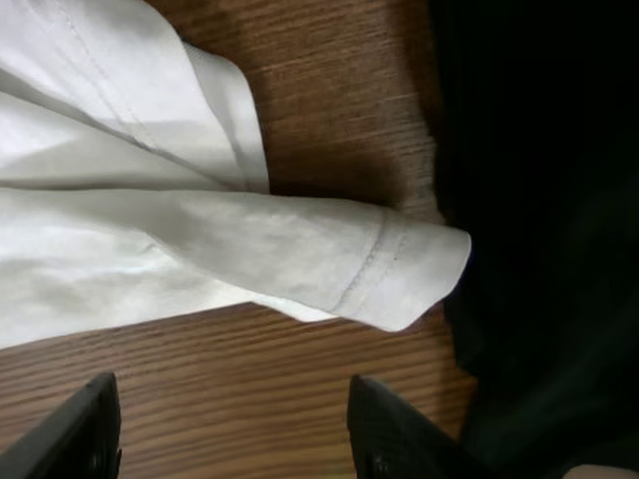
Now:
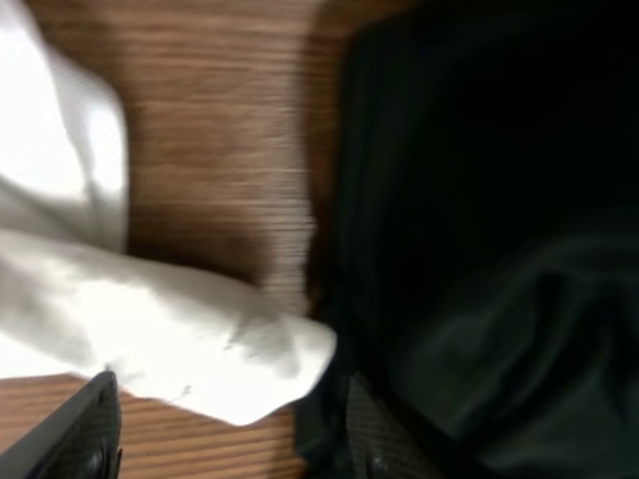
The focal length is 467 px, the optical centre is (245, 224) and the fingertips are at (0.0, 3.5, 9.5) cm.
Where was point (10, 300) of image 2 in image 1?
[195, 237]
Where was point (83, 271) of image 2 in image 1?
[242, 209]
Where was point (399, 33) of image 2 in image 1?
out of view
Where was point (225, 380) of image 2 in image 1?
[375, 283]
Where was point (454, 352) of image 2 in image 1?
[606, 236]
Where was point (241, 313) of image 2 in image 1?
[378, 227]
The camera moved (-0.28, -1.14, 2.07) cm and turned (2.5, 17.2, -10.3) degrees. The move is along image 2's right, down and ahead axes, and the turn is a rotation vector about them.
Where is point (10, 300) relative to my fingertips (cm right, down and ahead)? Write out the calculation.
In image 1: (195, 237)
Lens distortion: small
Without the rotation = (195, 237) rotated by (-2.5, -17.2, 10.3) degrees = (41, 236)
Disparity in y = 236 - 300 = -64 px
Pixels from centre = 236 - 224 = 12 px
Depth = (focal length · move down - pixels from centre · move ahead) / disparity = (467 · (-1.14) - 12 · 2.07) / (-64) = (-532.38 - 24.84) / (-64) = -557.22 / (-64) = 8.7 cm
Right of the camera = (x - centre x) · depth / focal length = (10 - 245) · 8.7 / 467 = -4.4 cm
Down from the camera = (y - centre y) · depth / focal length = (300 - 224) · 8.7 / 467 = 1.4 cm
From the fingertips = (right, down, depth) - fingertips = (-4.4, 1.4, 8.7) - (0.0, 3.5, 9.5) = (-4.4, -2.1, -0.8) cm
Between the fingers? no
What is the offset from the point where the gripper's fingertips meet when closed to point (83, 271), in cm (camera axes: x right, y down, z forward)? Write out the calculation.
In image 1: (242, 209)
Lens distortion: small
Without the rotation = (242, 209) rotated by (-2.5, -17.2, 10.3) degrees = (99, 216)
Disparity in y = 216 - 271 = -55 px
Pixels from centre = 216 - 224 = -8 px
Depth = (focal length · move down - pixels from centre · move ahead) / disparity = (467 · (-1.14) - (-8) · 2.07) / (-55) = (-532.38 - (-16.56)) / (-55) = -515.82 / (-55) = 9.4 cm
Right of the camera = (x - centre x) · depth / focal length = (83 - 245) · 9.4 / 467 = -3.3 cm
Down from the camera = (y - centre y) · depth / focal length = (271 - 224) · 9.4 / 467 = 0.9 cm
From the fingertips = (right, down, depth) - fingertips = (-3.3, 0.9, 9.4) - (0.0, 3.5, 9.5) = (-3.3, -2.6, -0.1) cm
Between the fingers? no
